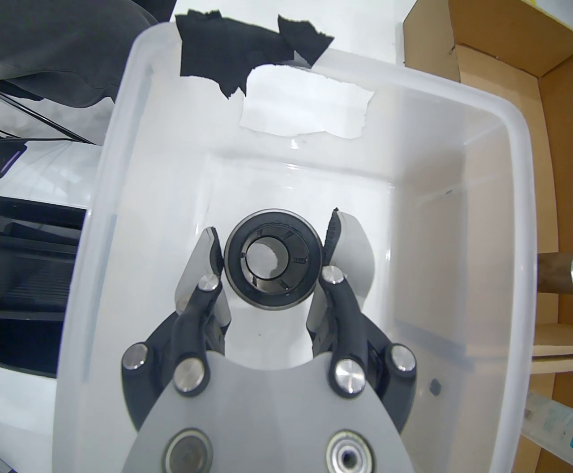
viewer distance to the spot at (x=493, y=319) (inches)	3.9
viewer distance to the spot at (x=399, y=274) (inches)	6.9
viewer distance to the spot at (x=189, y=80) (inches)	4.3
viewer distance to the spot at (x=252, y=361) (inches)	6.5
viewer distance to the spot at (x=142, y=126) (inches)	3.6
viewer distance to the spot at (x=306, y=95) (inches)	7.6
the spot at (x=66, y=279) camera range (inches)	16.7
